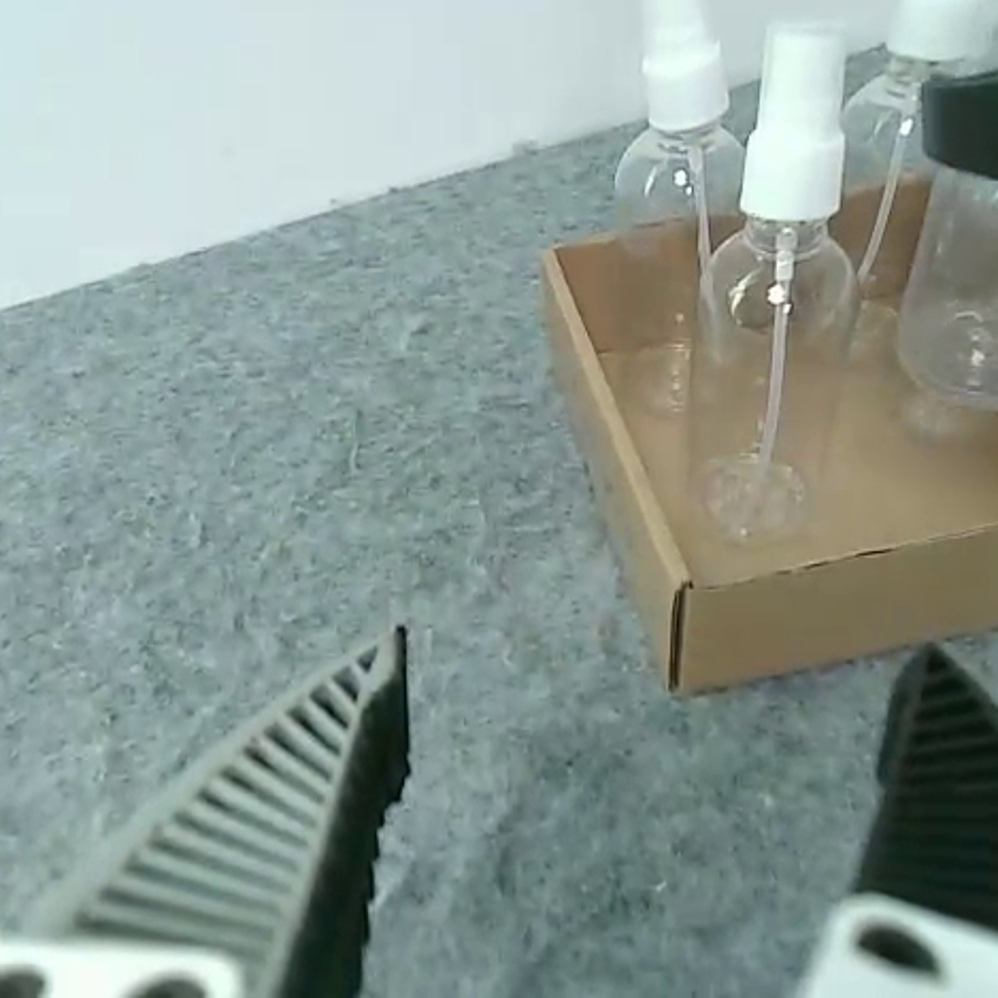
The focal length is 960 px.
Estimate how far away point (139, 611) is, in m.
0.307
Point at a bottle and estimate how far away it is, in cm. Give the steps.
Location: (779, 286)
Endpoints: (702, 274), (856, 291)
Size in pixels = √((856 - 702)² + (291 - 274)²) = 155 px
True size ≈ 3.9 cm
Distance from the camera = focal length · true size / size in pixels = 960 · 3.9 / 155 = 24.2 cm
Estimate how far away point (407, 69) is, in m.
0.443
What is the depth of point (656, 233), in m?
0.300
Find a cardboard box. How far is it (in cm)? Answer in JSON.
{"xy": [935, 541], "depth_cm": 23.3}
